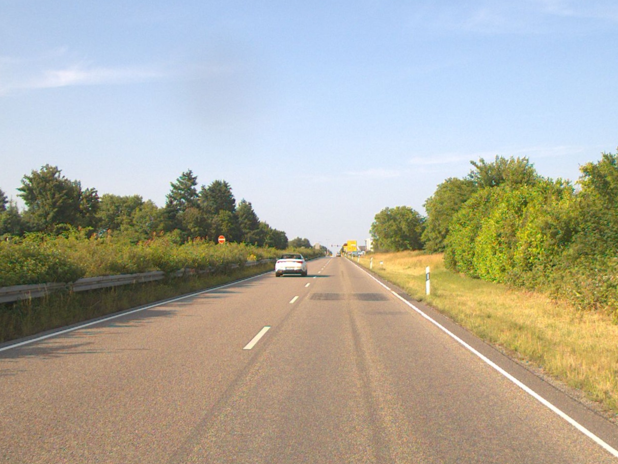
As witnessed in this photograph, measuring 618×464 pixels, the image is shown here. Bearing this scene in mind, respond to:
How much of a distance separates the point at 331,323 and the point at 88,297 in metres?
6.73

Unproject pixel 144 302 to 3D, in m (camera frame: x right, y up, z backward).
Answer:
(-4.81, -1.98, -24.47)

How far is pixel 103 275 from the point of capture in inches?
873

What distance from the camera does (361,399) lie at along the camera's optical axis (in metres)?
8.60

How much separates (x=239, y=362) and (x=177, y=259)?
73.9 ft

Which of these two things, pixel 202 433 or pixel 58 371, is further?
pixel 58 371

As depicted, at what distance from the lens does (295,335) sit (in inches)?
604

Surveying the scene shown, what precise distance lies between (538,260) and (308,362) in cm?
2155

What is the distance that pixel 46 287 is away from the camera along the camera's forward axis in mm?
17811

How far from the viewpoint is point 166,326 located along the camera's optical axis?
1680 centimetres

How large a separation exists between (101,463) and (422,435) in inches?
104

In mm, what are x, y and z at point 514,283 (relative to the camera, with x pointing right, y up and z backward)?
(8122, -1928, -32136)

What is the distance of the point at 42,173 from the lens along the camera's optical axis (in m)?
75.3

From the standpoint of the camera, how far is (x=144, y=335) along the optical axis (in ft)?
49.5

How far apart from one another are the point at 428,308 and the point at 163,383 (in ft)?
45.8

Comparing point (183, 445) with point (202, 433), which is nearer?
point (183, 445)

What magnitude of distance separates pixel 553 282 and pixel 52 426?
21470mm

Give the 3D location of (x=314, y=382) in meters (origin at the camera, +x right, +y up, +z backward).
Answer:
(0.07, -1.71, -9.84)

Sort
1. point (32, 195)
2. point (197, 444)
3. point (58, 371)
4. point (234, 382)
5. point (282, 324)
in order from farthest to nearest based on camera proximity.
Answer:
point (32, 195)
point (282, 324)
point (58, 371)
point (234, 382)
point (197, 444)

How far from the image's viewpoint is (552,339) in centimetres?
1455

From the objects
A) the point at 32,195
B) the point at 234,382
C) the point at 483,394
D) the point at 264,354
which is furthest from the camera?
the point at 32,195

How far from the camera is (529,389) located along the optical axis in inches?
363

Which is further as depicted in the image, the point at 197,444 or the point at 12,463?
the point at 197,444
